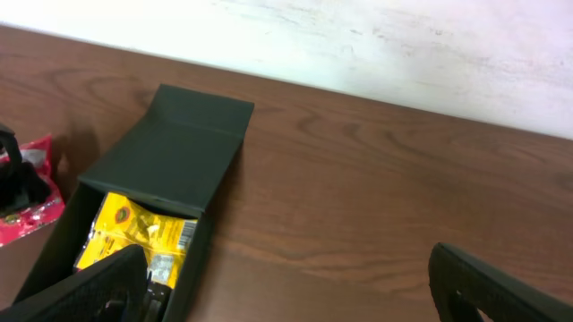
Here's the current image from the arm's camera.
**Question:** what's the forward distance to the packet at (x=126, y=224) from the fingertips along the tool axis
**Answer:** 28.0 centimeters

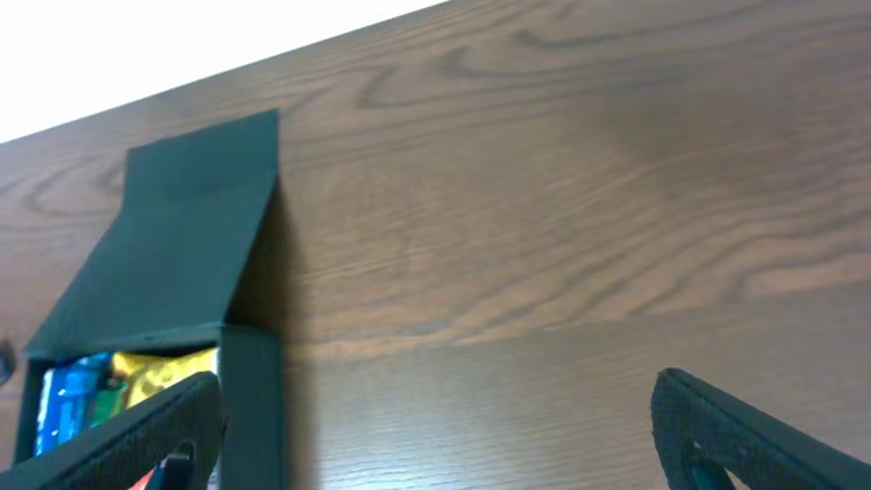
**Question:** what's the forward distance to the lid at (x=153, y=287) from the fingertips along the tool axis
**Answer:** 26.0 centimeters

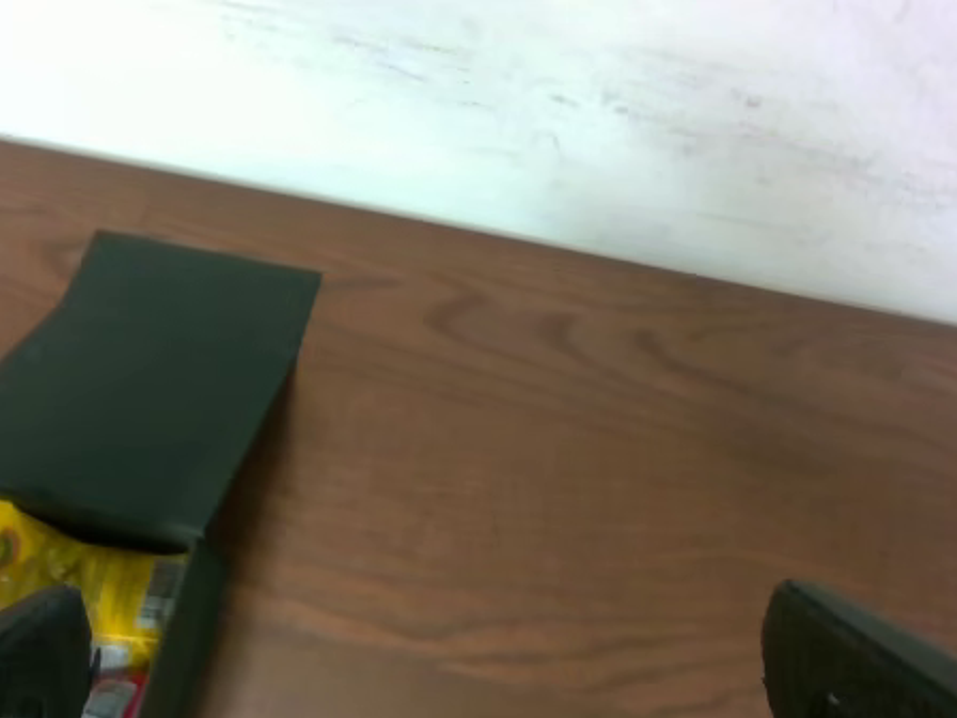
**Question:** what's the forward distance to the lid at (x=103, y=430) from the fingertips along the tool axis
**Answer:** 33.1 centimeters

